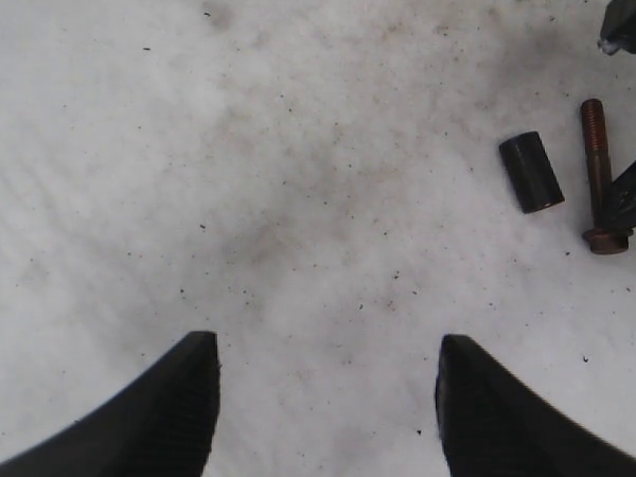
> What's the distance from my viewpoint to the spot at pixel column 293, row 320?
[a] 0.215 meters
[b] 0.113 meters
a
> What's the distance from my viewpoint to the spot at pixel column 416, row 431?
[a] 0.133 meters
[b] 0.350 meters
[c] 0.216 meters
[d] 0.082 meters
c
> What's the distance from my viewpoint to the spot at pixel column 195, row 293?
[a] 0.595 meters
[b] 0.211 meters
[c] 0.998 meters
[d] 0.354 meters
b
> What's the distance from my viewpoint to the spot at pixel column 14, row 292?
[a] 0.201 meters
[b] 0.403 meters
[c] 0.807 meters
a
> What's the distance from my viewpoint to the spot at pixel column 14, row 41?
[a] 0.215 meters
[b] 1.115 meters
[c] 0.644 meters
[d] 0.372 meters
a
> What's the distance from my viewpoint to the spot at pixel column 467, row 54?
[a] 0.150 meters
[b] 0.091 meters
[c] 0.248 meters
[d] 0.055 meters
c
